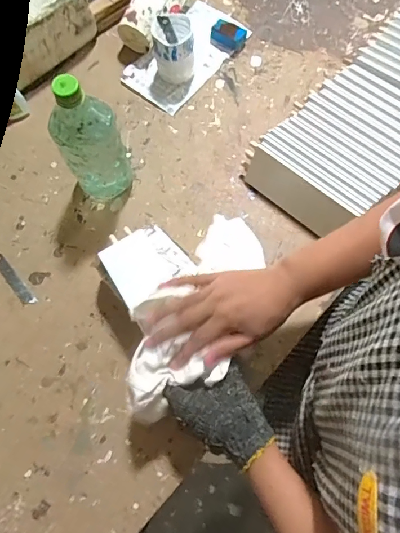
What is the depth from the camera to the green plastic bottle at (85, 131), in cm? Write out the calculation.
Opposite edges: (54, 77), (122, 194)
True size across the line of sight ≈ 17.8 cm
Size in the image = √((122 − 54)² + (194 − 77)²) = 135 px
Focal length ≈ 410 px
Distance = focal length × true size ÷ size in the image = 410 × 17.8 ÷ 135 = 54.1 cm
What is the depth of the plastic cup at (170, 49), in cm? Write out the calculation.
Opposite edges: (170, 14), (178, 84)
True size across the line of sight ≈ 11.5 cm
Size in the image = √((178 − 170)² + (84 − 14)²) = 70 px
Distance = focal length × true size ÷ size in the image = 410 × 11.5 ÷ 70 = 67.4 cm
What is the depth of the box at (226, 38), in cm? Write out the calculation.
Opposite edges: (211, 30), (245, 43)
True size across the line of sight ≈ 6.3 cm
Size in the image = √((245 − 211)² + (43 − 30)²) = 36 px
Distance = focal length × true size ÷ size in the image = 410 × 6.3 ÷ 36 = 71.8 cm
